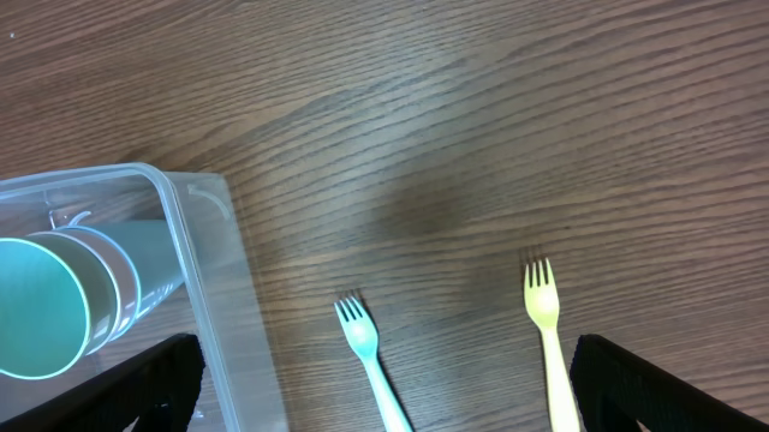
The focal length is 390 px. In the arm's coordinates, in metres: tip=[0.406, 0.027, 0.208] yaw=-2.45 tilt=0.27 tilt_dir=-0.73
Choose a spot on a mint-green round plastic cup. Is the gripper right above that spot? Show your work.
Mint-green round plastic cup: at (43, 304)
Where the gripper would land: (393, 216)
Gap right in the image ≈ -0.188 m
Gap up in the image ≈ -0.034 m
Image right, in the arm's axes = (cos(yaw), sin(yaw)) = (cos(-2.45), sin(-2.45)) = (-0.770, -0.638)
Image up, in the arm's axes = (-sin(yaw), cos(yaw)) = (0.638, -0.770)
Move = gap right × image right + gap up × image up = -0.188 × (-0.770, -0.638) + (-0.034) × (0.638, -0.770) = (0.123, 0.146) m
Target = tip + move = (0.406, 0.027) + (0.123, 0.146) = (0.529, 0.173) m
Distance to move = √(0.123² + 0.146²) = 0.191 m
Lined up (within 0.02 m)? 0.191 ≥ 0.02, so no
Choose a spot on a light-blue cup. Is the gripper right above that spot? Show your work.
Light-blue cup: at (139, 238)
Where the gripper would land: (393, 216)
Gap right in the image ≈ -0.168 m
Gap up in the image ≈ -0.008 m
Image right, in the arm's axes = (cos(yaw), sin(yaw)) = (cos(-2.45), sin(-2.45)) = (-0.770, -0.638)
Image up, in the arm's axes = (-sin(yaw), cos(yaw)) = (0.638, -0.770)
Move = gap right × image right + gap up × image up = -0.168 × (-0.770, -0.638) + (-0.008) × (0.638, -0.770) = (0.124, 0.113) m
Target = tip + move = (0.406, 0.027) + (0.124, 0.113) = (0.530, 0.140) m
Distance to move = √(0.124² + 0.113²) = 0.168 m
Lined up (within 0.02 m)? 0.168 ≥ 0.02, so no
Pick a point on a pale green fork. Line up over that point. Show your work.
Pale green fork: at (541, 293)
Where the gripper would land: (393, 216)
Gap right in the image ≈ 0.116 m
Gap up in the image ≈ -0.058 m
Image right, in the arm's axes = (cos(yaw), sin(yaw)) = (cos(-2.45), sin(-2.45)) = (-0.770, -0.638)
Image up, in the arm's axes = (-sin(yaw), cos(yaw)) = (0.638, -0.770)
Move = gap right × image right + gap up × image up = 0.116 × (-0.770, -0.638) + (-0.058) × (0.638, -0.770) = (-0.126, -0.029) m
Target = tip + move = (0.406, 0.027) + (-0.126, -0.029) = (0.280, -0.002) m
Distance to move = √((-0.126)² + (-0.029)²) = 0.129 m
Lined up to begin with (within 0.02 m)? 0.129 ≥ 0.02, so no
